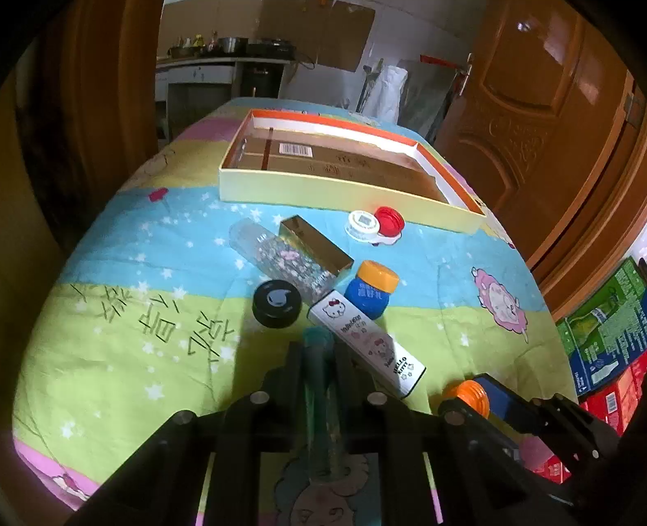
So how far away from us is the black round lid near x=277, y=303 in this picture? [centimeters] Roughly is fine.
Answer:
approx. 14 centimeters
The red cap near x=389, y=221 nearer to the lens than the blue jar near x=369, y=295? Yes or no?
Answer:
no
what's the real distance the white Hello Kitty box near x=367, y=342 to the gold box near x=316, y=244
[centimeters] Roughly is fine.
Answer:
approx. 8 centimeters
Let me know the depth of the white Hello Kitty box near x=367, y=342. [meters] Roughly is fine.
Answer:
approx. 0.14 meters
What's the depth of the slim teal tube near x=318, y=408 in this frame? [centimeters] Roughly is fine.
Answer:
approx. 10 centimeters
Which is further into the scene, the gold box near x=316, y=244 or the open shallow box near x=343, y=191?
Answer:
the open shallow box
